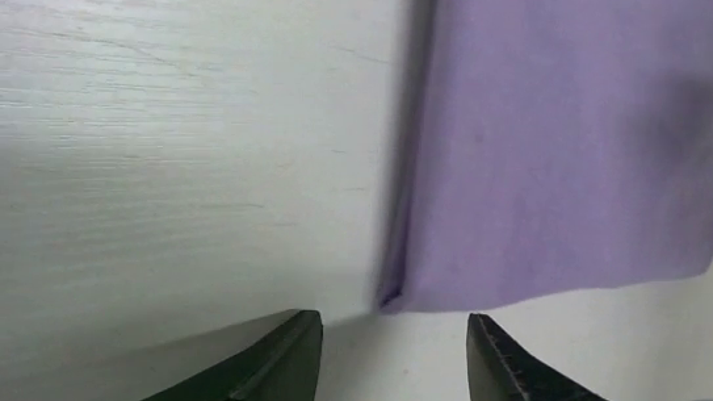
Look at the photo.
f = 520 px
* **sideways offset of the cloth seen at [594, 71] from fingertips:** right by 7.9 centimeters
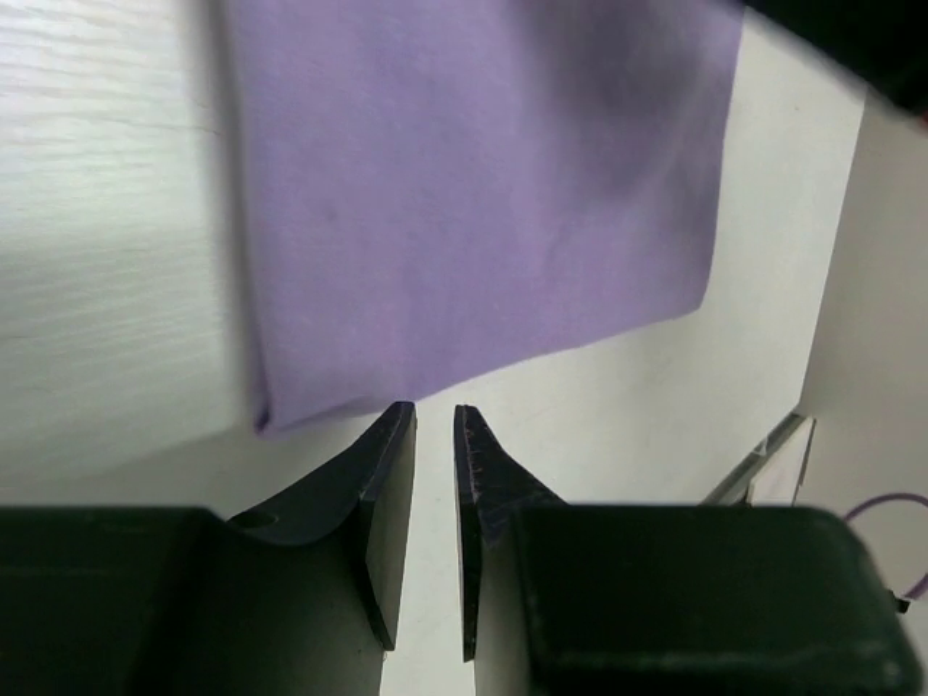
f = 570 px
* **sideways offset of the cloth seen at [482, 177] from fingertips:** right by 1.4 centimeters
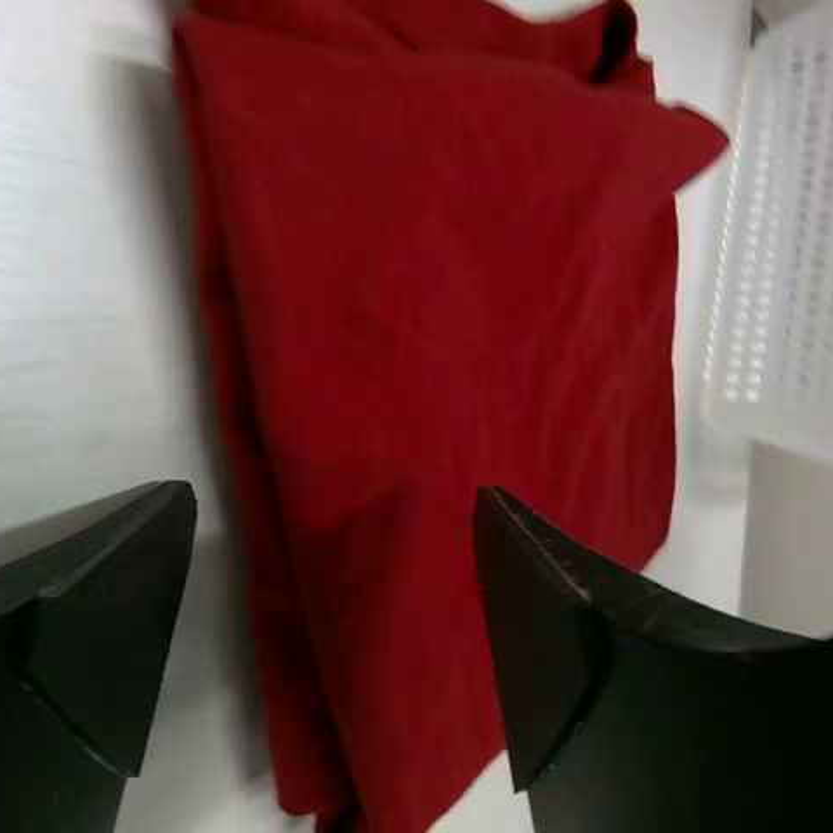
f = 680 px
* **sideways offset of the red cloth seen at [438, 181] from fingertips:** right by 2.8 centimeters
